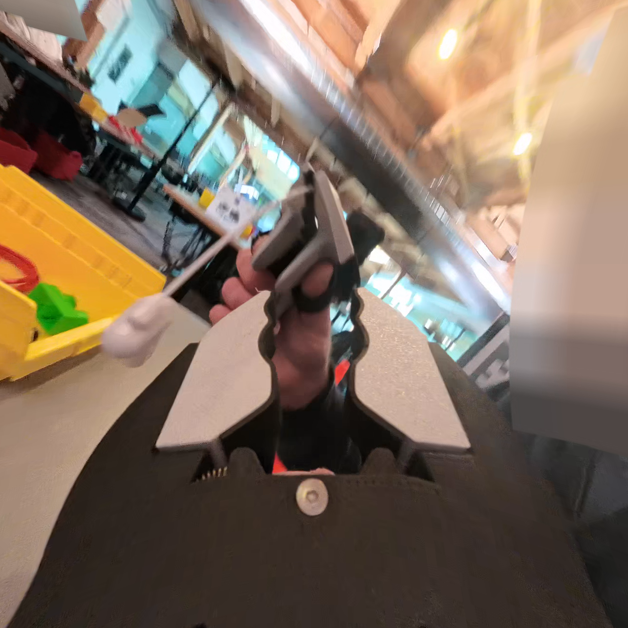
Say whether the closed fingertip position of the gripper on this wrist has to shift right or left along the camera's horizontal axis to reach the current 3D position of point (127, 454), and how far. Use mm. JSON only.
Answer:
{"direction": "left", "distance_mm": 42}

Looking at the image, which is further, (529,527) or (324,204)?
(324,204)

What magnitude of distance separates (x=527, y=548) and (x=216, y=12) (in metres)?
5.029

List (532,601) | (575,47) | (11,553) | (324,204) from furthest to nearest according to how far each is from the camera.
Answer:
(575,47) > (11,553) > (324,204) > (532,601)

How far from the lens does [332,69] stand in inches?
121.75

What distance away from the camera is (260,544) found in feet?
0.142

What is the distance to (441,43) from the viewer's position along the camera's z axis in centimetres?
262.1

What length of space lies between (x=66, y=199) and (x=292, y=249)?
3.217 meters

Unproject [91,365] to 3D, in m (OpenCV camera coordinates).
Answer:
(-0.273, 0.063, 0.322)

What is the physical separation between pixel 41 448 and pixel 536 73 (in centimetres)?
353.6

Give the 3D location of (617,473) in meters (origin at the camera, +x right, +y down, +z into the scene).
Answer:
(0.240, 0.126, 0.209)

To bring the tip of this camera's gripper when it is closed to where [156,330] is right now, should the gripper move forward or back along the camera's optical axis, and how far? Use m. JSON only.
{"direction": "back", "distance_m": 0.060}

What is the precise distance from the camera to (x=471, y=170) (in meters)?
3.638

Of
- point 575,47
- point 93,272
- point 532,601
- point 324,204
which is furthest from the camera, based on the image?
point 575,47

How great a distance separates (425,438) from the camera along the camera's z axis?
62 millimetres

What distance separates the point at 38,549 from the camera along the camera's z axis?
18.0cm

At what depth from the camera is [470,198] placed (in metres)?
3.851

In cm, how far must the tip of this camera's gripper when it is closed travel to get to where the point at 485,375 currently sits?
76.1

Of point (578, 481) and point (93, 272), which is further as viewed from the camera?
point (93, 272)

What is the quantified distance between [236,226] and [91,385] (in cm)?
161.9

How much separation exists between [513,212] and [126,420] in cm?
477.2

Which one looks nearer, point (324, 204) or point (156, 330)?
point (156, 330)

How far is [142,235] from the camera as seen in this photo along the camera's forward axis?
9.508 ft

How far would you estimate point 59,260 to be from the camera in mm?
387

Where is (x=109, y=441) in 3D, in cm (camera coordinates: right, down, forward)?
(-4.8, 3.0, 6.2)

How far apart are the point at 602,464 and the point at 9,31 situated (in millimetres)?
2723

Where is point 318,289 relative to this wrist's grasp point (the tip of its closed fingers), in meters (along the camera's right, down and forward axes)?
(0.003, -0.007, 0.043)
